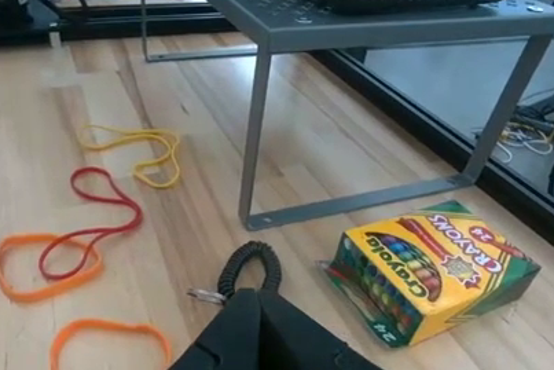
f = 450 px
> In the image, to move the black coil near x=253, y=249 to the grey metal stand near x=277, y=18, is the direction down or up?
up
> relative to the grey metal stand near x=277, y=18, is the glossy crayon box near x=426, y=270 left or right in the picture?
right
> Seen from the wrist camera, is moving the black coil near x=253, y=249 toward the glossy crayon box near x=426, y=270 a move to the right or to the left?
right
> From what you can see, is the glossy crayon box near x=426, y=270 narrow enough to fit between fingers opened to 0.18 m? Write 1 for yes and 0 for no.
1
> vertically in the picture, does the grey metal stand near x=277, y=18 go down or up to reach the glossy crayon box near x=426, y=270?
down
